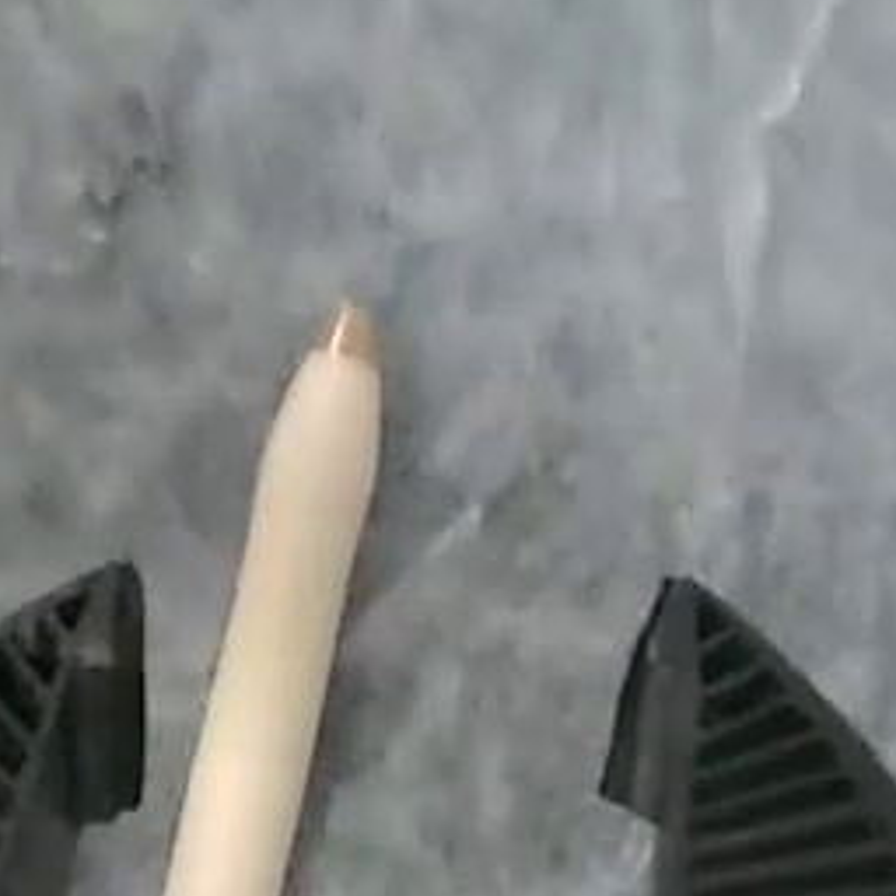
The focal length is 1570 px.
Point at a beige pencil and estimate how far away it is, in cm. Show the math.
Pixel: (288, 645)
Opposite edges: (197, 747), (310, 773)
Span in pixels = √((310 − 197)² + (773 − 747)²) = 116 px
Actual span ≈ 1.1 cm
Depth = focal length × actual span / span in pixels = 1570 × 1.1 / 116 = 14.9 cm
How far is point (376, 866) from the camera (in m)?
0.157
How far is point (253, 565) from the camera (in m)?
0.155
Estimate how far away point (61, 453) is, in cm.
16.1
